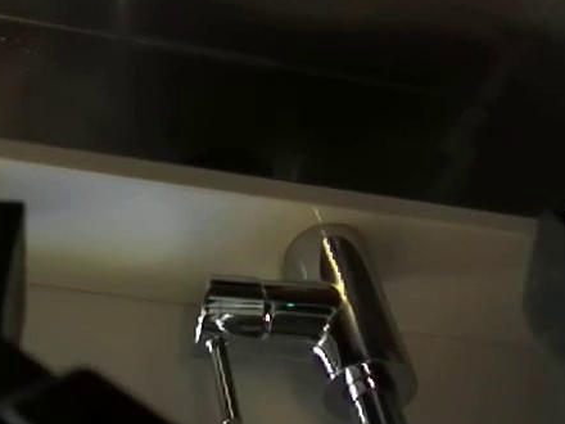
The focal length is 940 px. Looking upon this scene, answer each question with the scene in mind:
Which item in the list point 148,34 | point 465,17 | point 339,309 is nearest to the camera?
point 339,309

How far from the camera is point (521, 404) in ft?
2.255

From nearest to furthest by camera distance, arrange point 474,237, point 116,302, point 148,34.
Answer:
point 116,302 < point 474,237 < point 148,34

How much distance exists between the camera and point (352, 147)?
0.710 m

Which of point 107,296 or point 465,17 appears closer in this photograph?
point 107,296

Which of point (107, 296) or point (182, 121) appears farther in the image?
point (182, 121)

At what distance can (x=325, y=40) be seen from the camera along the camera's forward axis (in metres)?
0.730

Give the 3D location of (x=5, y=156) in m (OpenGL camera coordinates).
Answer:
(-0.159, 0.032, -0.526)

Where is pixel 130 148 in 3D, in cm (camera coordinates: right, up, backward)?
(-9.9, 4.1, -61.0)

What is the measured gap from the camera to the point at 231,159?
2.108 feet

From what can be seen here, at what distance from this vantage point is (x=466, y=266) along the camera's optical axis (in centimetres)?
66.1

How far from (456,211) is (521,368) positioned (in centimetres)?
14.5

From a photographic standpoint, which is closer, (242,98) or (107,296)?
(107,296)

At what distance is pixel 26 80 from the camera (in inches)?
24.25

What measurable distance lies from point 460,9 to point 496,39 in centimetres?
4.3

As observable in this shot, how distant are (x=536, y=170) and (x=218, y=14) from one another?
272 mm

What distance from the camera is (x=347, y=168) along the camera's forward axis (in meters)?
0.685

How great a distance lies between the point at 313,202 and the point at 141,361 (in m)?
0.144

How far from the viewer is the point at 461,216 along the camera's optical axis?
638 mm

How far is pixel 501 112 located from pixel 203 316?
37.5cm

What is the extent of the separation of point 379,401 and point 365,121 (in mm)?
266

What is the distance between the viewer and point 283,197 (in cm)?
58.9

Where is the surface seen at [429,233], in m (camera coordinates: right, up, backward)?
(0.090, -0.012, -0.633)
